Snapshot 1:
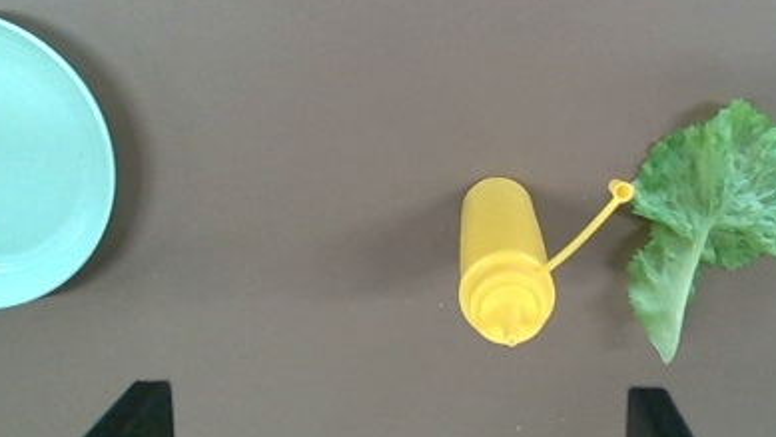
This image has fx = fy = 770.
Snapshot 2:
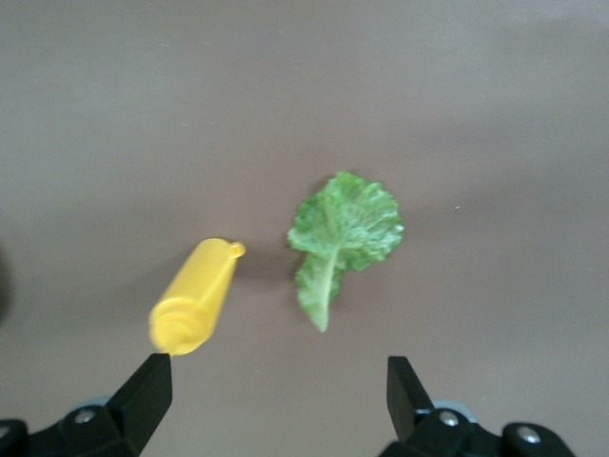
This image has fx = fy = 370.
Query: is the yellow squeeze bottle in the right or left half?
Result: left
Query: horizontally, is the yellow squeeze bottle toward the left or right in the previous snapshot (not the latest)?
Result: right
